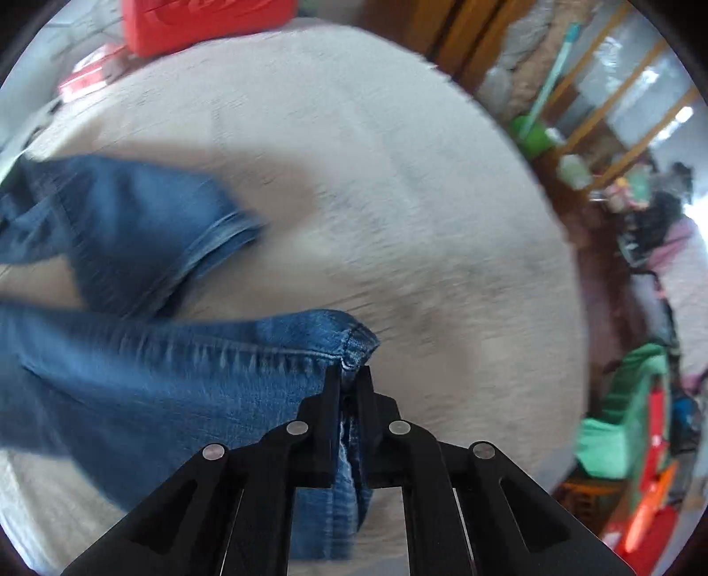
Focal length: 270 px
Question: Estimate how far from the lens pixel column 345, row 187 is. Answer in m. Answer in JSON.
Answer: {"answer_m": 0.177}

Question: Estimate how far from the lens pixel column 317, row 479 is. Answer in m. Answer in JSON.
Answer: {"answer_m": 0.063}

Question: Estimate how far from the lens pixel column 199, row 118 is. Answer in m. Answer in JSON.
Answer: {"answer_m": 0.175}

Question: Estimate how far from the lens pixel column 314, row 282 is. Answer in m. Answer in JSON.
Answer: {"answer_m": 0.151}

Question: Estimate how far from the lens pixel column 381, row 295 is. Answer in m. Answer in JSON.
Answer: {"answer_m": 0.157}

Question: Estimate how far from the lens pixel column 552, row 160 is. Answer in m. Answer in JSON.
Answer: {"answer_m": 0.785}

